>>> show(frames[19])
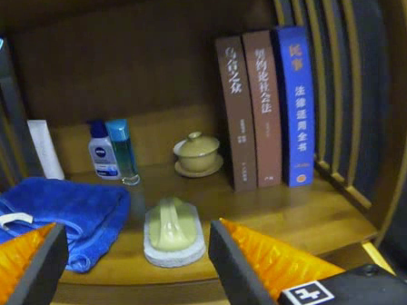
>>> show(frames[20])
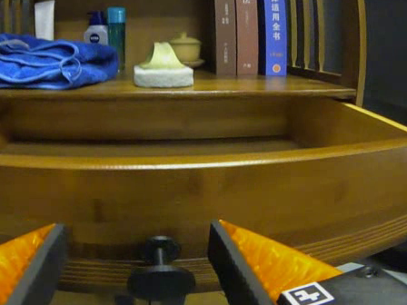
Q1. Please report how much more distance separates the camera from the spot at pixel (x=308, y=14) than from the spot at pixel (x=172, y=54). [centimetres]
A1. 9.3

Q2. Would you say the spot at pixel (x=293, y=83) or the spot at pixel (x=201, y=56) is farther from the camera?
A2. spot at pixel (x=201, y=56)

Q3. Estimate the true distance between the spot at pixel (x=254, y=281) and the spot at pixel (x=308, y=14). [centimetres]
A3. 48.7

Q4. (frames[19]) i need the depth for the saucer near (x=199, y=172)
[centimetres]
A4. 53.0

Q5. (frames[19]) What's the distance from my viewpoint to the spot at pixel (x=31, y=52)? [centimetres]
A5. 48.2

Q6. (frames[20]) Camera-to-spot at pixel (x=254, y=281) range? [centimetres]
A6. 10.0

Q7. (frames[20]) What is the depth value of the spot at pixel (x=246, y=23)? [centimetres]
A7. 46.0

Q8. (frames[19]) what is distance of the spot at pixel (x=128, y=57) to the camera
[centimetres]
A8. 51.4

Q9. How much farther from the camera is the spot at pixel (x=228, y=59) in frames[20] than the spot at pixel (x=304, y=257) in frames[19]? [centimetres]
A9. 37.3

